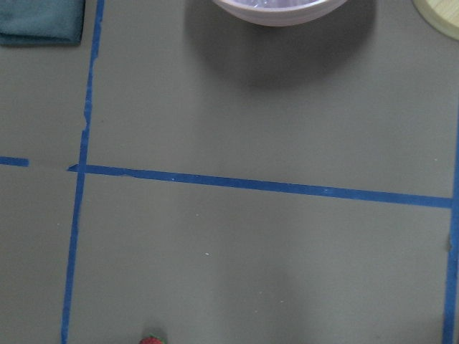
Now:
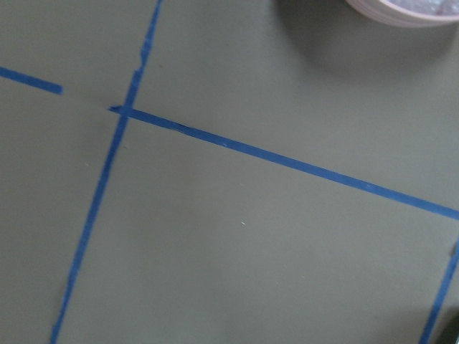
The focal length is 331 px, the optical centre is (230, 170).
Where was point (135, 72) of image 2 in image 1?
[83, 132]
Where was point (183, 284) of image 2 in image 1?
[160, 325]
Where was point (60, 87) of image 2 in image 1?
[27, 160]
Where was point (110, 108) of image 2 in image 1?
[68, 169]
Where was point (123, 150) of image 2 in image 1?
[85, 204]
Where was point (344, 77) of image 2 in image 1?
[273, 85]
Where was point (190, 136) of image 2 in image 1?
[140, 178]
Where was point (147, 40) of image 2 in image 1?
[88, 101]
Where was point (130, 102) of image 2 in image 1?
[83, 159]
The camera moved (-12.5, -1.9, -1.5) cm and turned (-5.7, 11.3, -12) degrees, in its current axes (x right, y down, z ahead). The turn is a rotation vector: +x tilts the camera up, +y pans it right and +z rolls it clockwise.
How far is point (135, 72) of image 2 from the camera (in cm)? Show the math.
Match in image 1: (83, 132)
Lens distortion: small
Without the rotation = (83, 132) rotated by (5.7, -11.3, 12) degrees = (9, 50)
Shift in x = 9 − 135 = -126 px
Pixels from centre = 9 − 230 = -221 px
Depth = (focal length × move right − pixels from centre × move ahead) ÷ shift = (331 × (-12.5) − (-221) × (-1.5)) ÷ (-126) = (-4137.5 − 331.5) ÷ (-126) = -4469 ÷ (-126) = 35.5 cm
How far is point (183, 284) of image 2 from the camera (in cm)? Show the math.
Match in image 1: (160, 325)
Lens distortion: small
Without the rotation = (160, 325) rotated by (5.7, -11.3, 12) degrees = (63, 271)
Shift in x = 63 − 183 = -120 px
Pixels from centre = 63 − 230 = -167 px
Depth = (focal length × move right − pixels from centre × move ahead) ÷ shift = (331 × (-12.5) − (-167) × (-1.5)) ÷ (-120) = (-4137.5 − 250.5) ÷ (-120) = -4388 ÷ (-120) = 36.6 cm
